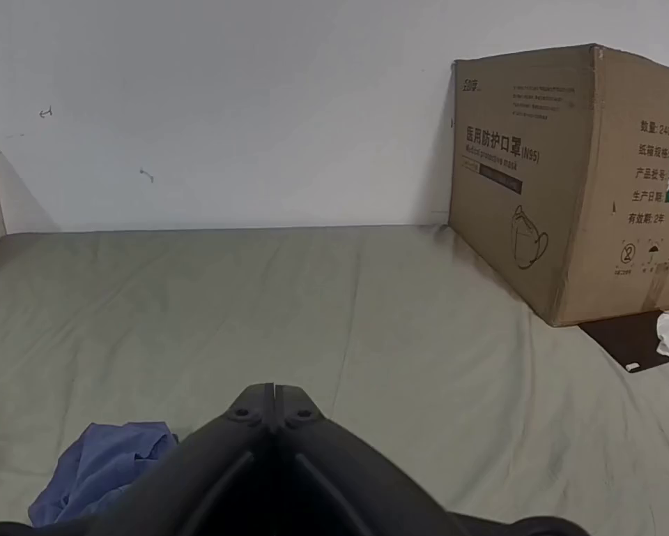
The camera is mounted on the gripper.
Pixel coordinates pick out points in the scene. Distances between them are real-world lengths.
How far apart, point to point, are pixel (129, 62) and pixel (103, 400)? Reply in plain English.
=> About 93.5 centimeters.
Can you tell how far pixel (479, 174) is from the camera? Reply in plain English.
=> Looks like 97.8 centimeters.
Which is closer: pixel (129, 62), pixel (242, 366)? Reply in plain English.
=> Pixel (242, 366) is in front.
